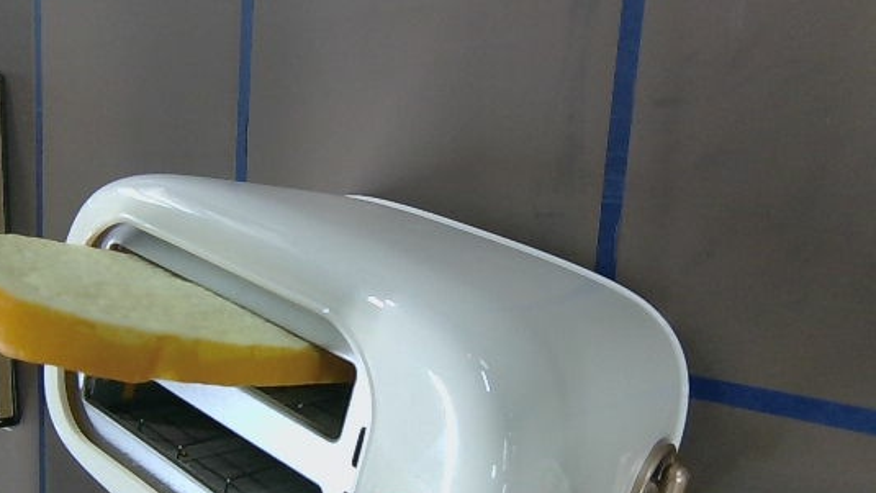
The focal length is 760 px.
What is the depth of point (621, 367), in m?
0.262
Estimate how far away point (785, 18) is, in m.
0.294
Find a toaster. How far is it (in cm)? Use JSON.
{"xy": [511, 408], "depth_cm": 20.1}
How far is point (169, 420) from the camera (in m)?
0.318
